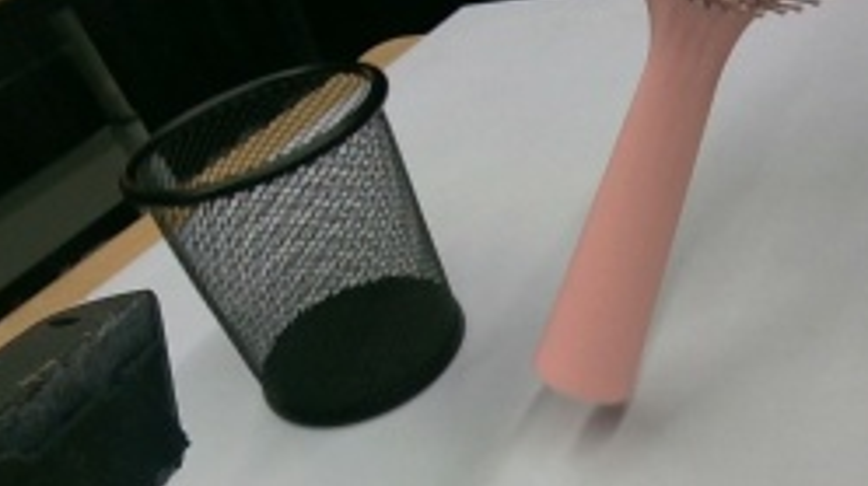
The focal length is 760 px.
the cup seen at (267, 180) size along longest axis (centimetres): 12.4
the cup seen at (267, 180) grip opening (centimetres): 7.6
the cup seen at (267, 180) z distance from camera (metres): 0.216
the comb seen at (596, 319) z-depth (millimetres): 214
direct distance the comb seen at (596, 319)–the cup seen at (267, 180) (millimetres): 101
